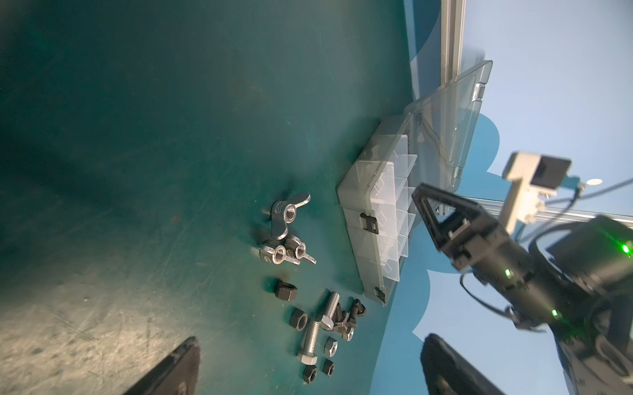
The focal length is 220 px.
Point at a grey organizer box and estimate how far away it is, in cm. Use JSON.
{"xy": [381, 177], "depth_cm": 29.1}
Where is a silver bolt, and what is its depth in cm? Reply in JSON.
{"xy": [306, 355], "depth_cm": 27.6}
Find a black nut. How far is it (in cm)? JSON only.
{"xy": [300, 317], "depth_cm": 25.8}
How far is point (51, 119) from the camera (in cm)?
9.2
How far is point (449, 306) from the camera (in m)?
0.737
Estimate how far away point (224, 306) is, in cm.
18.0
